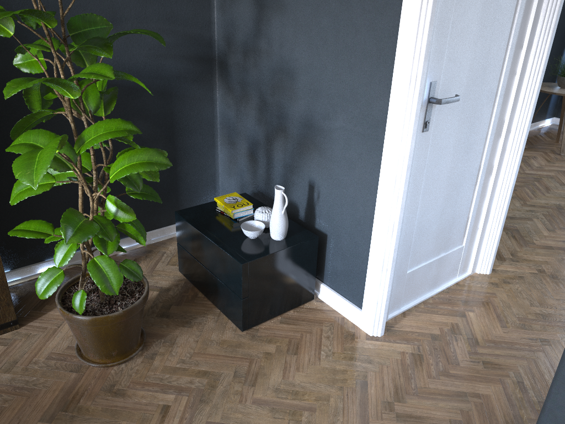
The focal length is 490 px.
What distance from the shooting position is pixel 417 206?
7.44 feet

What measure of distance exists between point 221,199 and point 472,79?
1.36 metres

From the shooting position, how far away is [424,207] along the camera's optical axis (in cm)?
232

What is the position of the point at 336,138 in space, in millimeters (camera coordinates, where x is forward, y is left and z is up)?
(2253, -248, 375)

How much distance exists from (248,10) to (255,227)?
1131mm

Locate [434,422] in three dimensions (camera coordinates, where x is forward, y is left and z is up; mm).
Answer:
(1912, -594, -790)

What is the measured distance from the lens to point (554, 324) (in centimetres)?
249

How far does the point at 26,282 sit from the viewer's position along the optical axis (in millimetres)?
2653

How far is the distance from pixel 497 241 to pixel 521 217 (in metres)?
0.99

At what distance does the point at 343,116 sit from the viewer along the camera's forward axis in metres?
2.18

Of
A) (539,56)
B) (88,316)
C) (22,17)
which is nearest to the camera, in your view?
(88,316)

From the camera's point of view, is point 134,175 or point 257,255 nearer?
point 134,175

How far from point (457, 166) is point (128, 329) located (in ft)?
5.55

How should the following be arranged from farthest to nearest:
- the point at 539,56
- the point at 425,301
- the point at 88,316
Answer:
the point at 425,301
the point at 539,56
the point at 88,316

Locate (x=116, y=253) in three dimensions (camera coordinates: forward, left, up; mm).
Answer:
(2947, 1002, -204)

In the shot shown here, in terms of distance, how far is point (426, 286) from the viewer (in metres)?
2.62

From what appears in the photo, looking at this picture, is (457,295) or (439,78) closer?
(439,78)

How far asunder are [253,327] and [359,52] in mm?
1349

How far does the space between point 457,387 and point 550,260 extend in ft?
4.69

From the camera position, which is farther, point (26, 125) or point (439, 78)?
point (439, 78)

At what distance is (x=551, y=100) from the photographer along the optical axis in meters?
5.80

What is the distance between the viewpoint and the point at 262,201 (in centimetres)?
288

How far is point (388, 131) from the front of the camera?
195 centimetres
